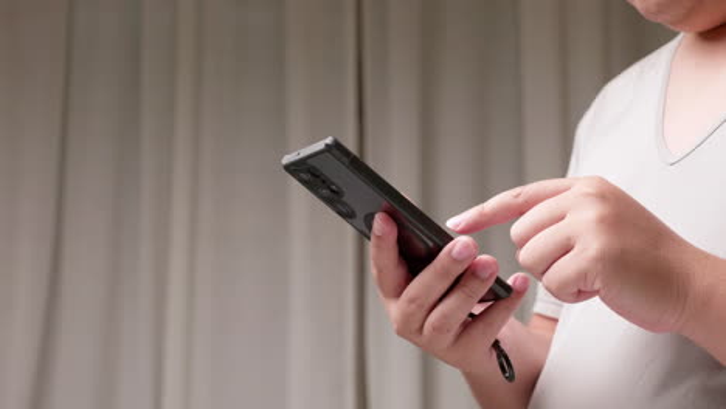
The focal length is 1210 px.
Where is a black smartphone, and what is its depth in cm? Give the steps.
Position in the image: (371, 200)
Edge pixels: (298, 151), (506, 296)
Size in the image = √((506 − 298)² + (296 − 151)²) = 254 px
Physical size ≈ 15.5 cm
Depth = focal length × physical size ÷ size in the image = 1210 × 15.5 ÷ 254 = 73.8 cm
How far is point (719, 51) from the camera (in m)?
0.79
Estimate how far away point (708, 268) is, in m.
0.65
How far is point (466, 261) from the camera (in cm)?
74.1
